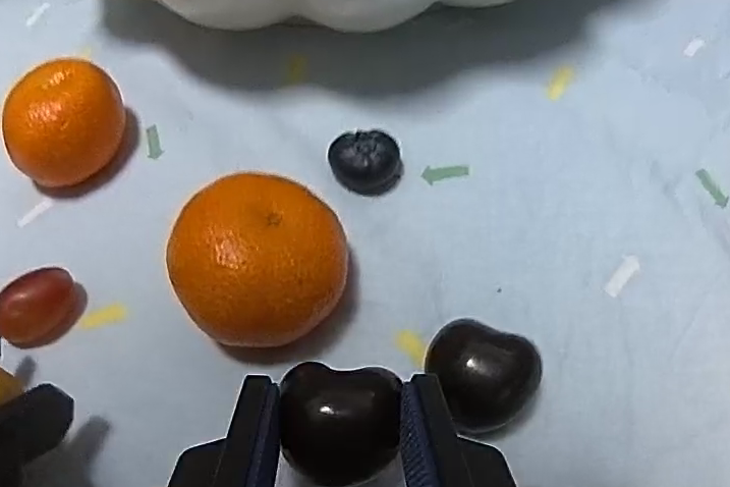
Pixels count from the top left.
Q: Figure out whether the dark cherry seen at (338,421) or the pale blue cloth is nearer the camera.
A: dark cherry
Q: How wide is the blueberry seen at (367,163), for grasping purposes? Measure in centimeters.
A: 2.1
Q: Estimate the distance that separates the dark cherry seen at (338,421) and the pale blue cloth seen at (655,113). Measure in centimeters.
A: 15.6
